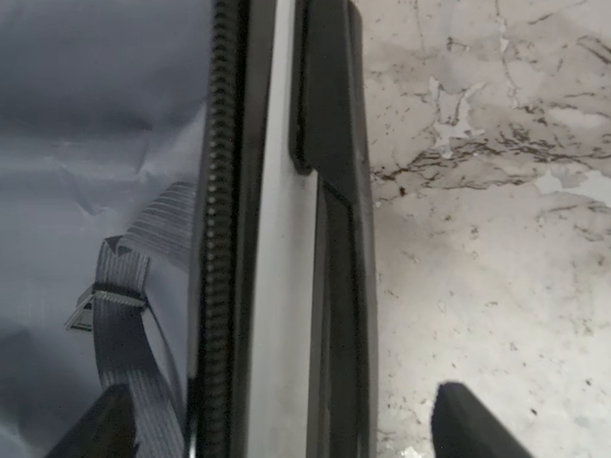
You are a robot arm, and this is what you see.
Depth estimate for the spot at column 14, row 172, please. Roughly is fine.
9 inches
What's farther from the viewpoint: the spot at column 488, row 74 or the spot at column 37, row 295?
the spot at column 37, row 295
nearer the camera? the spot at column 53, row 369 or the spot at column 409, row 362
the spot at column 409, row 362
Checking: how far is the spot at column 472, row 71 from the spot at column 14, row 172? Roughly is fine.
9 inches
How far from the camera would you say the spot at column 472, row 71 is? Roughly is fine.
7 inches
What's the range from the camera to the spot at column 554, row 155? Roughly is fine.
7 inches
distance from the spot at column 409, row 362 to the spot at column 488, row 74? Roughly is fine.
4 inches
